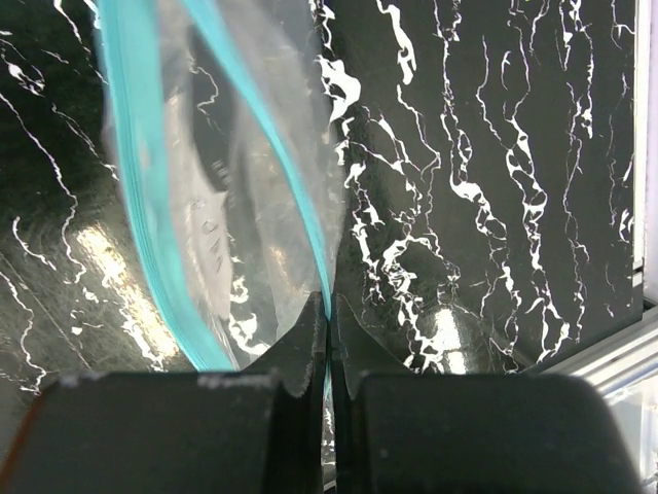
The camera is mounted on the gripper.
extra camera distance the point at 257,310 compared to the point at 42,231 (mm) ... 64
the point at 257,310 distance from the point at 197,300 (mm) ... 47
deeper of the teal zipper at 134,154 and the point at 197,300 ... point at 197,300
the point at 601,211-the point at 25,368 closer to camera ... point at 25,368
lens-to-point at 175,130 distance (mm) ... 263
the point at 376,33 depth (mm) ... 278
